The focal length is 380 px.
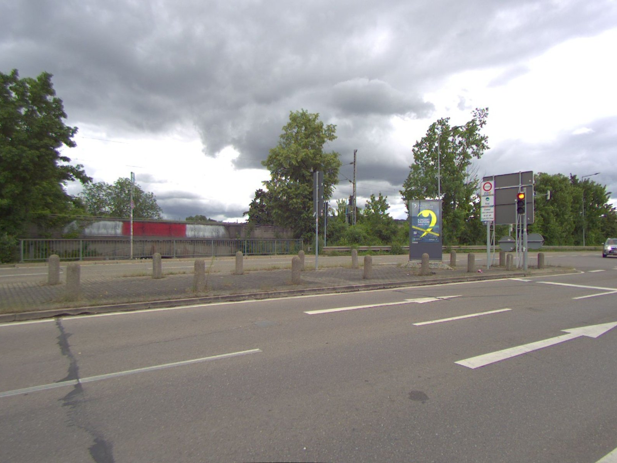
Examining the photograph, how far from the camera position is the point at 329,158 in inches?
1062

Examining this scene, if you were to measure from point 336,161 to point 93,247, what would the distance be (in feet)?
59.5

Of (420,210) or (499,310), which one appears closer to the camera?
(499,310)

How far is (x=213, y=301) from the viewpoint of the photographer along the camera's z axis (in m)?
8.18

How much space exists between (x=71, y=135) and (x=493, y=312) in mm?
19621

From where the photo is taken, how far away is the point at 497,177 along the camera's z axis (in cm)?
1923

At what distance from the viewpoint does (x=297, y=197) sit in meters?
26.9

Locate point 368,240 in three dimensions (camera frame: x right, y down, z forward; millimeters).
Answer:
(4895, 722, 31807)

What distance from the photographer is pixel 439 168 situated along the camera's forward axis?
38.5 metres

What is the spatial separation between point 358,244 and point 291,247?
603 cm

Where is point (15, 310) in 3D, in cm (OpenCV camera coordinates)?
(-507, 130, 630)

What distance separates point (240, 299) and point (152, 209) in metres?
46.0

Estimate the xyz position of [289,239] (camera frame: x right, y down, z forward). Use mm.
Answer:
(-1288, 551, 25756)

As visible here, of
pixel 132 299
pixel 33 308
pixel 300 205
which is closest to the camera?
pixel 33 308

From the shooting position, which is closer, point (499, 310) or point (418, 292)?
point (499, 310)

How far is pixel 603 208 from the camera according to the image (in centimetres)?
6327

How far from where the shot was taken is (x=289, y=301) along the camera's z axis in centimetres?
849

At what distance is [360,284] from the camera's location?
34.9ft

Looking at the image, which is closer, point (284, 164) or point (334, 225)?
point (284, 164)

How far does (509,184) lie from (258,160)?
691 inches

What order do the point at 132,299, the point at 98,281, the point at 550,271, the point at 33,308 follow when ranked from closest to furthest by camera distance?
the point at 33,308 < the point at 132,299 < the point at 98,281 < the point at 550,271

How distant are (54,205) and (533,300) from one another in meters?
39.6

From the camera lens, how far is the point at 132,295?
786 cm
